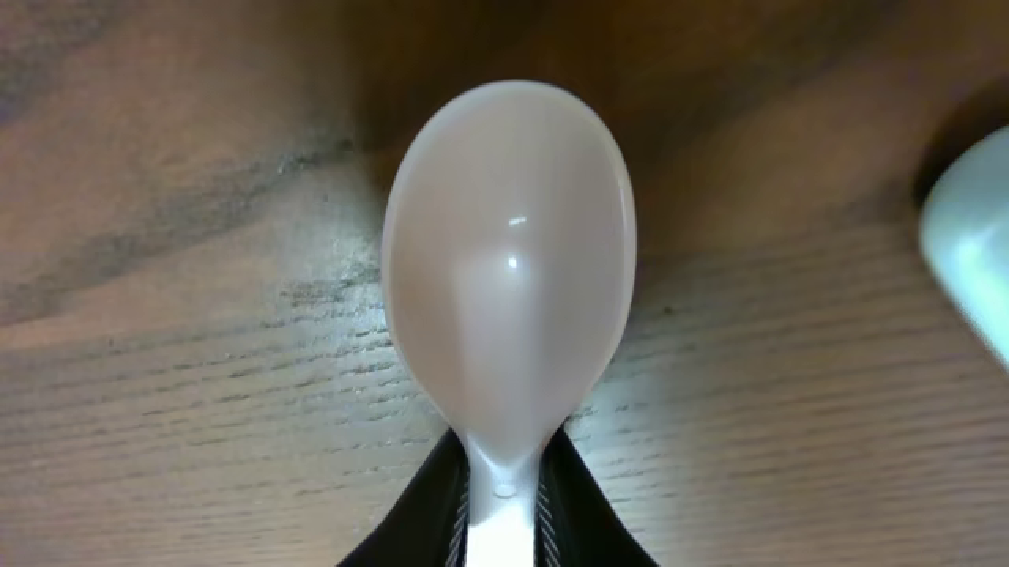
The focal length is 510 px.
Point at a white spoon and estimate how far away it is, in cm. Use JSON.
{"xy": [510, 238], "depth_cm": 6.7}
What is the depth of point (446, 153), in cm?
6.3
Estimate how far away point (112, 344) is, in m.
0.088
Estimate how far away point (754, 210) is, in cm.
6.7
